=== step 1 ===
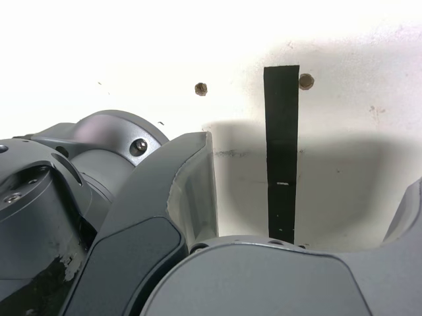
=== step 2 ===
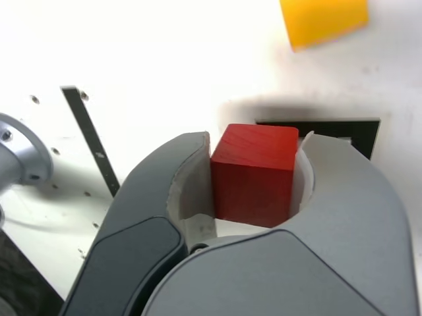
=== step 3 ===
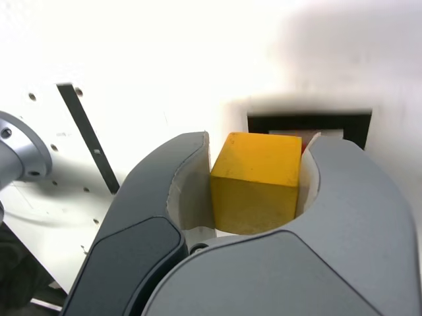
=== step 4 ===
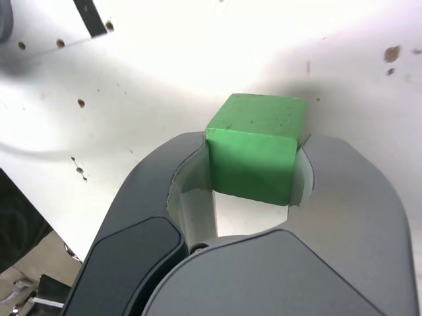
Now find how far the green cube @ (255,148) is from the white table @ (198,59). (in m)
Approximately 0.170 m.
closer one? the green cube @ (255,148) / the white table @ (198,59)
It's the green cube.
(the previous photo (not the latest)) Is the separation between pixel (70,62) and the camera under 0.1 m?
no
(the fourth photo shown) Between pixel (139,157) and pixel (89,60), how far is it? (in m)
About 0.128 m.
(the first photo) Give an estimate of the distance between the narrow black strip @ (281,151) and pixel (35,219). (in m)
approx 0.143 m
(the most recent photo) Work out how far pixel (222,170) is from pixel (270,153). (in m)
Around 0.024 m, point to point.
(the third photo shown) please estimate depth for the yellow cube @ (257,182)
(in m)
I'd estimate 0.108 m.
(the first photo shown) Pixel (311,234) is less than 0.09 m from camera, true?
no
